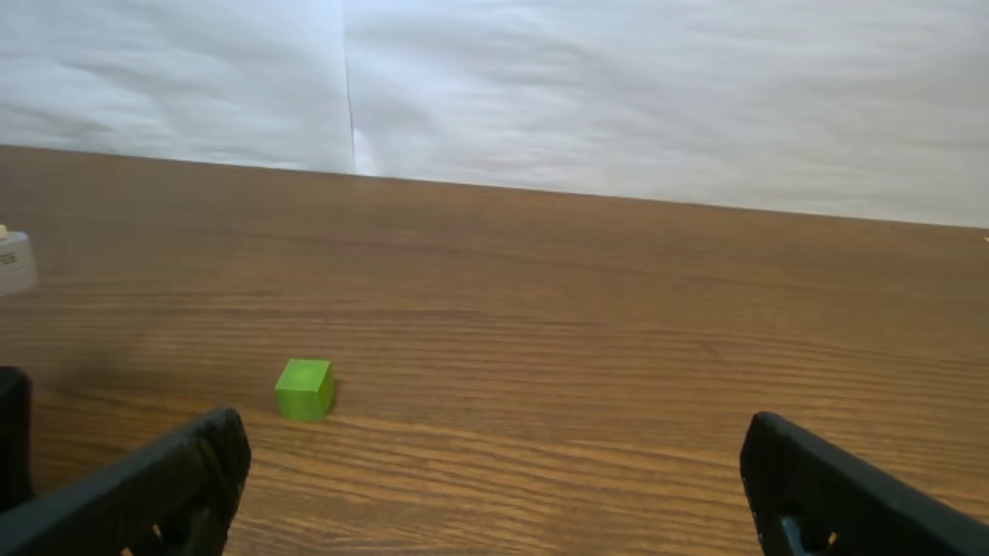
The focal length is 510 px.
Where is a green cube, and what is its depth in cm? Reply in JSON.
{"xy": [303, 386], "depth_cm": 30.5}
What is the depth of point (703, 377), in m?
0.370
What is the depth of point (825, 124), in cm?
55.9
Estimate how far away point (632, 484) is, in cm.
28.9
